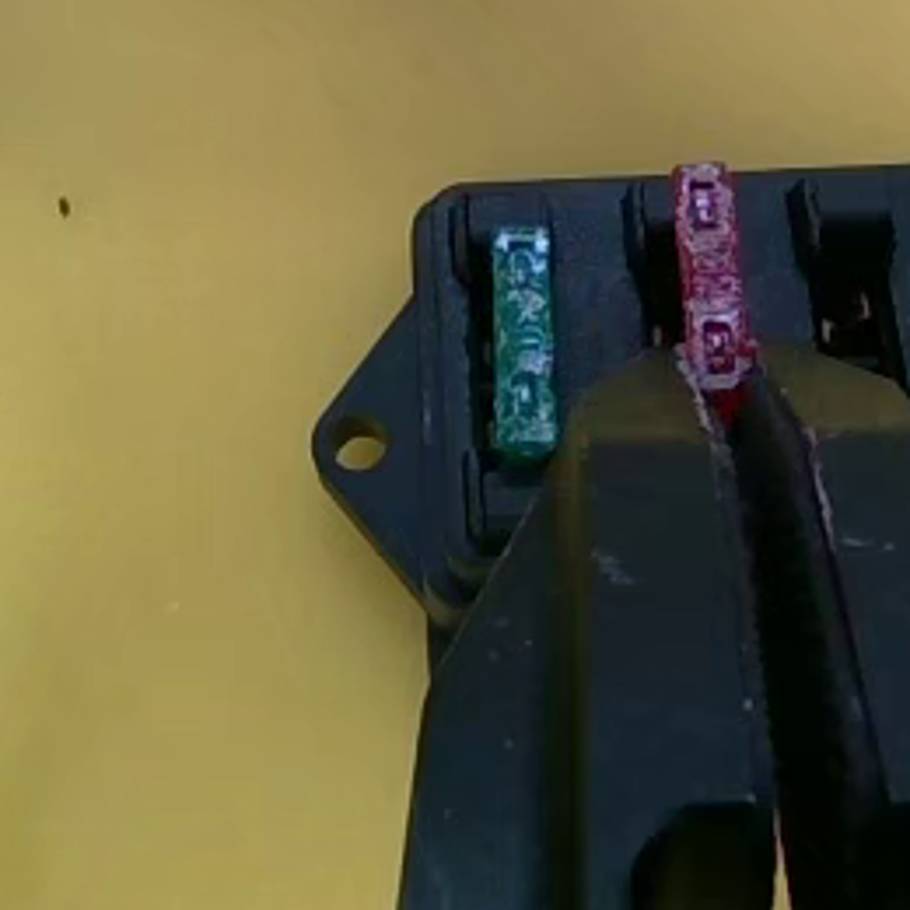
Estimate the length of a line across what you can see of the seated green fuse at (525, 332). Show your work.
Real size ≈ 2.1 cm
Opposite edges: (525, 225), (525, 463)
Apparent size = 463 - 225 = 238 px
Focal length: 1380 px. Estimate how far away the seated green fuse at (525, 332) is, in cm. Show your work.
Distance = focal length · real size / apparent size = 1380 · 2.1 / 238 = 12.2 cm
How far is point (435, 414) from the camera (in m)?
0.125
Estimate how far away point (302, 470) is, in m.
0.136
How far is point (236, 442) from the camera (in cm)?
13.7
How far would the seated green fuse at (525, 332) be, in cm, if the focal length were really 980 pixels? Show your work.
Distance = focal length · real size / apparent size = 980 · 2.1 / 238 = 8.6 cm
